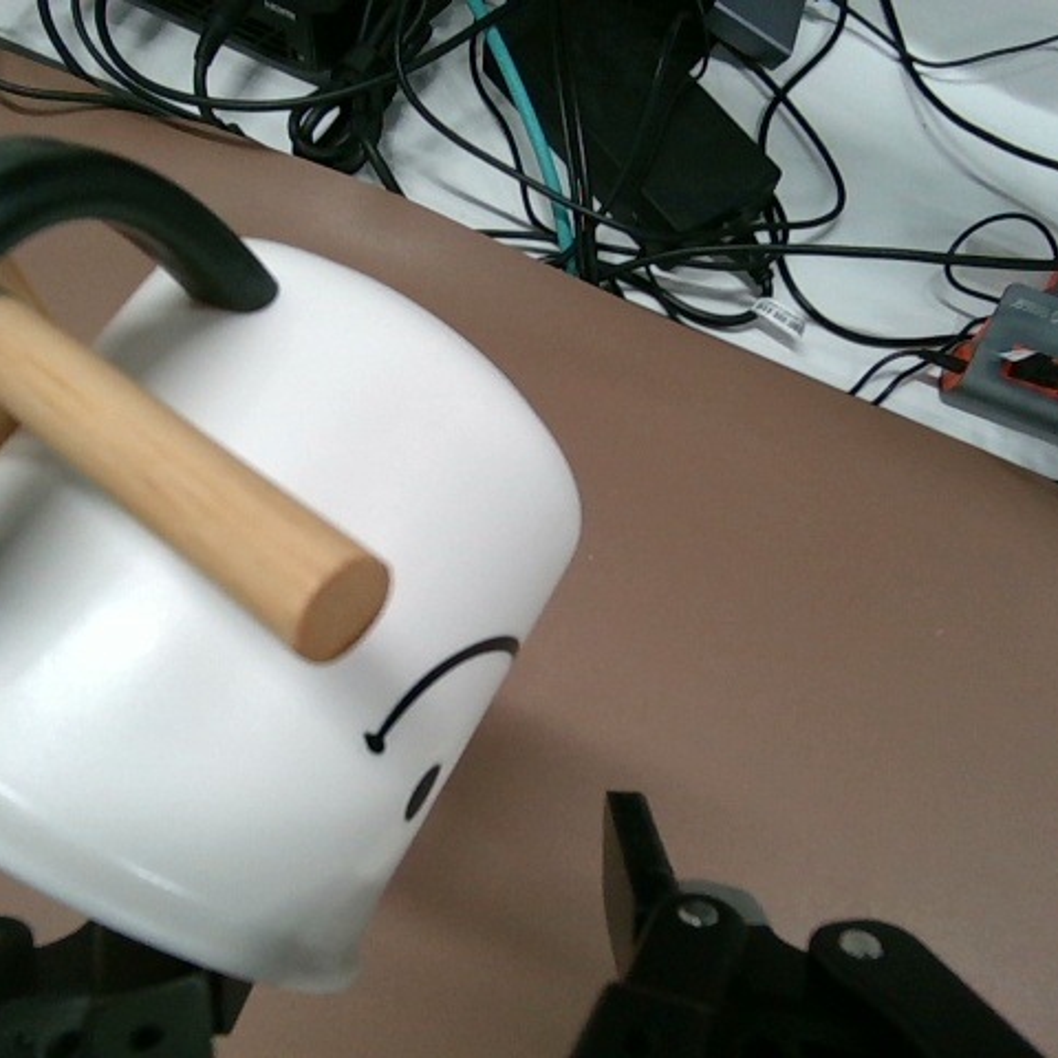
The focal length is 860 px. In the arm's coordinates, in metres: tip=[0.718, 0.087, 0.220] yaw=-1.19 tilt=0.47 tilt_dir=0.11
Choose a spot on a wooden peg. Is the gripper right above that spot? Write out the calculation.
Wooden peg: pixel (162, 463)
Spot straight below the gripper: (412, 863)
Offset right in the image ≈ -0.030 m
Offset up in the image ≈ 0.029 m
Image right, in the arm's axes = (cos(yaw), sin(yaw)) = (cos(-1.19), sin(-1.19)) = (0.372, -0.928)
Image up, in the arm's axes = (-sin(yaw), cos(yaw)) = (0.928, 0.372)
Move = offset right × image right + offset up × image up = -0.030 × (0.372, -0.928) + 0.029 × (0.928, 0.372) = (0.016, 0.039) m
Goal = tip + move = (0.718, 0.087) + (0.016, 0.039) = (0.734, 0.126) m
Length of the move = √(0.016² + 0.039²) = 0.042 m
Lined up (within 0.02 m)? 0.042 ≥ 0.02, so no
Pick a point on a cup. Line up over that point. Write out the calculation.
Cup: pixel (228, 660)
Spot straight below the gripper: (412, 863)
Offset right in the image ≈ -0.030 m
Offset up in the image ≈ 0.022 m
Image right, in the arm's axes = (cos(yaw), sin(yaw)) = (cos(-1.19), sin(-1.19)) = (0.372, -0.928)
Image up, in the arm's axes = (-sin(yaw), cos(yaw)) = (0.928, 0.372)
Move = offset right × image right + offset up × image up = -0.030 × (0.372, -0.928) + 0.022 × (0.928, 0.372) = (0.009, 0.036) m
Goal = tip + move = (0.718, 0.087) + (0.009, 0.036) = (0.727, 0.123) m
Length of the move = √(0.009² + 0.036²) = 0.037 m
Lined up before the move (within 0.02 m)? 0.037 ≥ 0.02, so no
